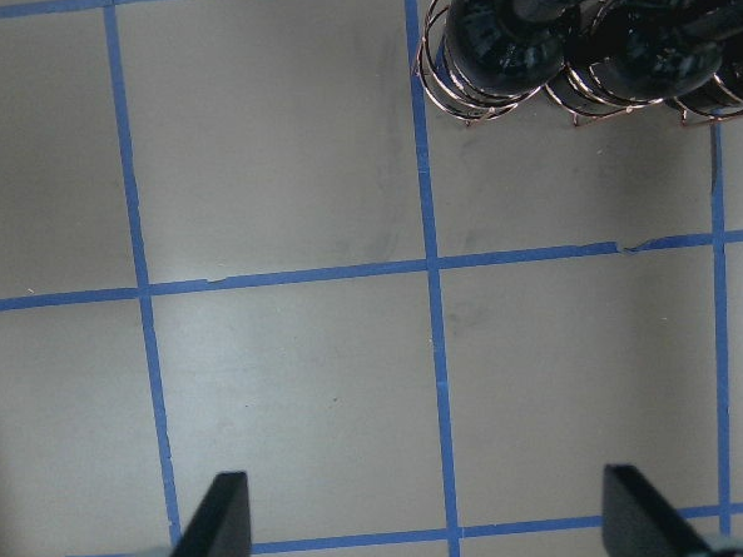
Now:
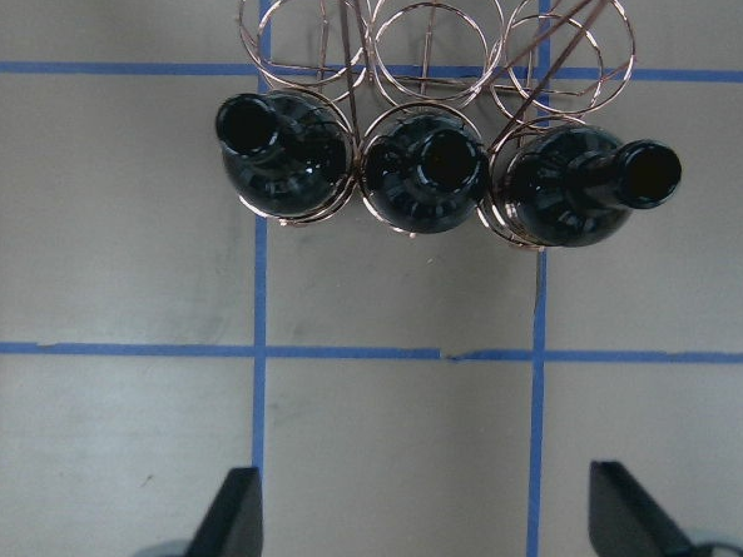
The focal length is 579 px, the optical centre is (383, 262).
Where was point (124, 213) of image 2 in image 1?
[279, 136]
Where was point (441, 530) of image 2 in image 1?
[629, 422]
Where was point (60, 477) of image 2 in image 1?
[246, 409]
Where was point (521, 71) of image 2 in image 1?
out of view
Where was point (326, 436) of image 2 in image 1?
[507, 341]
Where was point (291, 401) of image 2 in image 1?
[468, 310]
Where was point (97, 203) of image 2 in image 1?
[250, 129]
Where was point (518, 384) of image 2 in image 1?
[699, 270]
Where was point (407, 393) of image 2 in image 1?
[586, 290]
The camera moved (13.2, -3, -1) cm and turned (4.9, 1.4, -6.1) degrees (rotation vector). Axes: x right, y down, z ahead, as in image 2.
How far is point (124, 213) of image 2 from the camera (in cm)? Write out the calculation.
In image 1: (279, 136)
Lens distortion: small
Without the rotation = (279, 136) rotated by (-4.9, -1.4, 6.1) degrees = (277, 176)
Parallax in x = 277 - 124 = 153 px
Pixels from centre = 277 - 383 = -106 px
Depth = (focal length * move right - pixels from centre * move ahead) / parallax = (579 * 13.2 - (-106) * (-1)) / 153 = (7642.8 - 106) / 153 = 7536.8 / 153 = 49.3 cm
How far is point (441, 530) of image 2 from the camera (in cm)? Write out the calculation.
In image 1: (629, 422)
Lens distortion: small
Without the rotation = (629, 422) rotated by (-4.9, -1.4, 6.1) degrees = (598, 500)
Parallax in x = 598 - 441 = 157 px
Pixels from centre = 598 - 383 = 215 px
Depth = (focal length * move right - pixels from centre * move ahead) / parallax = (579 * 13.2 - 215 * (-1)) / 157 = (7642.8 - (-215)) / 157 = 7857.8 / 157 = 50.0 cm
